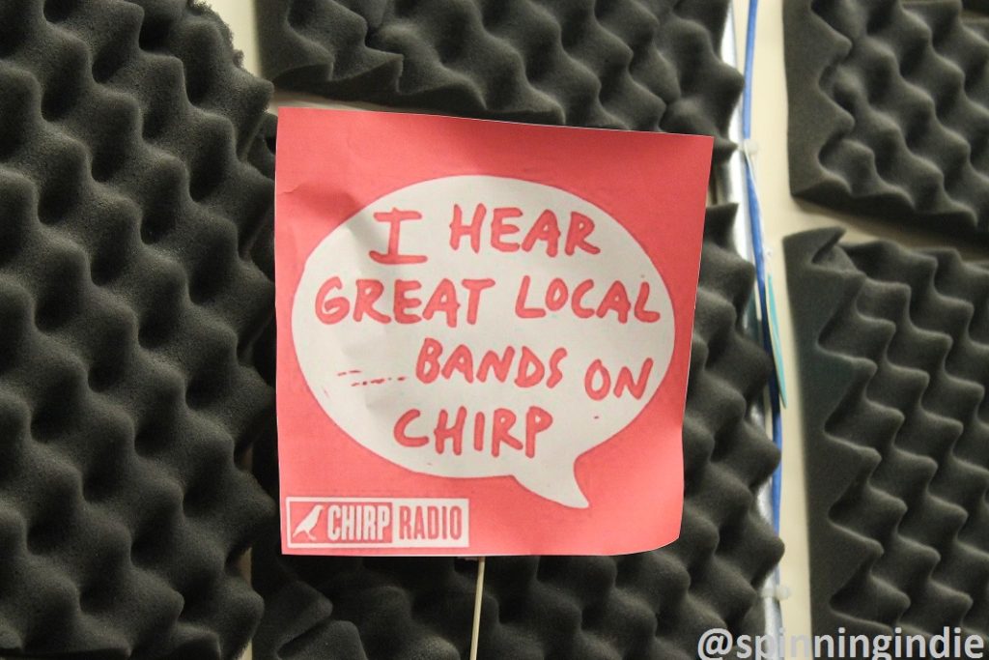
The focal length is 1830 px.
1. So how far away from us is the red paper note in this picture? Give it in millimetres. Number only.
877
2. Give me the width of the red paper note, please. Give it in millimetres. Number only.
205
